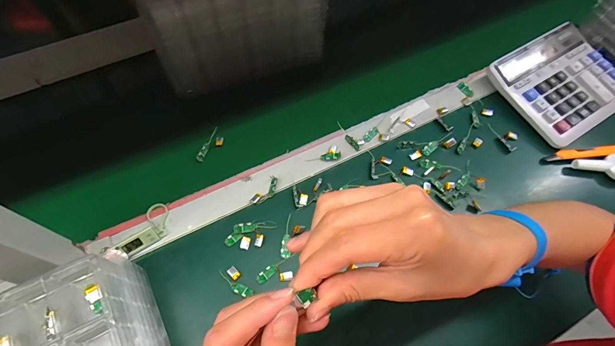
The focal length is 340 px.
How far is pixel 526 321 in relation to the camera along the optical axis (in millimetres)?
384

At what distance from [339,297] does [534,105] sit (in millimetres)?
455

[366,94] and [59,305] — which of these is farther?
[366,94]

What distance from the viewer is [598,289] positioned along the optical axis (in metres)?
0.289

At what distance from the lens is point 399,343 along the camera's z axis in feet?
1.225

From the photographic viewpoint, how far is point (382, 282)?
19.2cm

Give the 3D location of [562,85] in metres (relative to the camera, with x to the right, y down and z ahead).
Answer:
(0.373, -0.128, 0.492)

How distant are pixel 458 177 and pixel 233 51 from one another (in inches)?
14.58

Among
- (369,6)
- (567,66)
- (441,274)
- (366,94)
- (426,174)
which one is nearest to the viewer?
(441,274)

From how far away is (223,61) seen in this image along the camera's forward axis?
1.686ft

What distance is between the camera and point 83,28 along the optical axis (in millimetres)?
857

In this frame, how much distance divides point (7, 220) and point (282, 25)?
397 millimetres

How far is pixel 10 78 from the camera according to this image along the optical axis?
52.1cm

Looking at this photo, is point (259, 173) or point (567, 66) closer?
point (259, 173)

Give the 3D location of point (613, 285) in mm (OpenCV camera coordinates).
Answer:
(245, 90, 269)

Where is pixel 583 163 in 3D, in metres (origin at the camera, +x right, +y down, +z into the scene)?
(0.372, -0.013, 0.453)

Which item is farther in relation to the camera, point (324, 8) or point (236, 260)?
point (324, 8)

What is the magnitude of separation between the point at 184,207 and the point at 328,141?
21.4 cm

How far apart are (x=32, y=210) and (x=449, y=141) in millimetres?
577

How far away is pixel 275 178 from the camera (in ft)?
1.467

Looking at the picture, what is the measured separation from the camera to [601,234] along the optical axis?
11.66 inches

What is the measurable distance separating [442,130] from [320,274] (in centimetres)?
38.0

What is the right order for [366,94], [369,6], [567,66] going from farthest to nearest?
1. [366,94]
2. [369,6]
3. [567,66]
